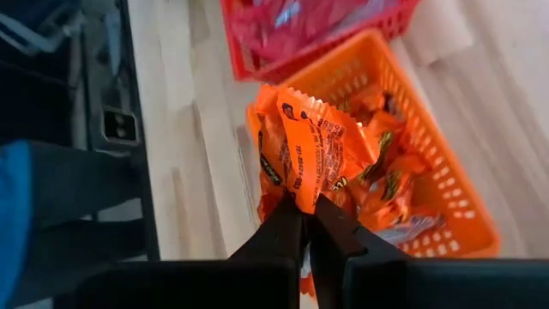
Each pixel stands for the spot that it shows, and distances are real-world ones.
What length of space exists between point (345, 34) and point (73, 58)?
2.674 meters

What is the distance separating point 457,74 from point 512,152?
6.8 centimetres

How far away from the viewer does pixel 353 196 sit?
0.199 meters

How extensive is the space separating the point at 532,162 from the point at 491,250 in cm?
8.4

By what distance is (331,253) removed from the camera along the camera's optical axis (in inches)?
2.71

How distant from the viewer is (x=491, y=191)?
190 mm

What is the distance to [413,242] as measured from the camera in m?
0.190

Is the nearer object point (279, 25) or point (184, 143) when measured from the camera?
point (279, 25)

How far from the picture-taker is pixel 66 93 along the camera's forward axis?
2059mm

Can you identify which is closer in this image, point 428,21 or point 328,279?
point 328,279

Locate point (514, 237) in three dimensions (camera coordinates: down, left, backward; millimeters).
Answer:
(54, -154, -181)

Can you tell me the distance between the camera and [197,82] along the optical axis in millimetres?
334

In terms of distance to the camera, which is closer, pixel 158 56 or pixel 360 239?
pixel 360 239

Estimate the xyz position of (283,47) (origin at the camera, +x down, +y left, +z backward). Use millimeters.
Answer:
(-89, -3, -231)

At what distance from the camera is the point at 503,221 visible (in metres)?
0.185

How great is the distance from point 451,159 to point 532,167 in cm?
7.4

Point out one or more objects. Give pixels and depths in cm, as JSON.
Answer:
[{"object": "flat crinkly orange candy packet", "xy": [313, 146], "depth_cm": 9.1}]

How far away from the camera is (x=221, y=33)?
0.327 m
